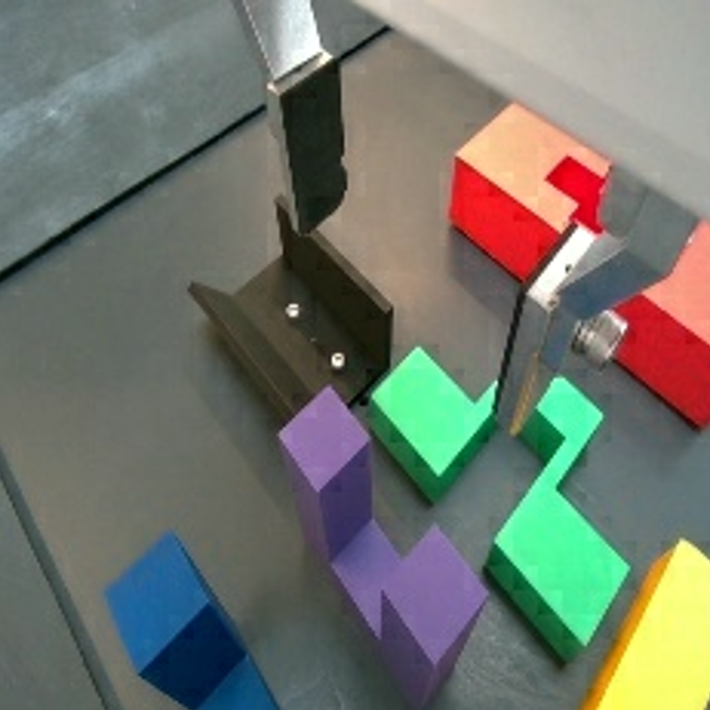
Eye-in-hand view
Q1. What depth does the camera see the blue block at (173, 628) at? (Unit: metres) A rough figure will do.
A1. 0.18m.

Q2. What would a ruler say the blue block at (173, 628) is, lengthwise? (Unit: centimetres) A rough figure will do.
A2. 7cm.

